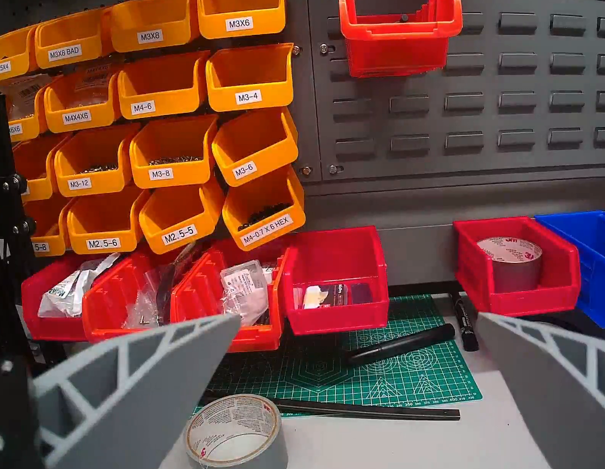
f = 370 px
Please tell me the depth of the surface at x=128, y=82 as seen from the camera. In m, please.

0.415 meters, roughly.

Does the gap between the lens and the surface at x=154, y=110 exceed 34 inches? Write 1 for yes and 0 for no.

0

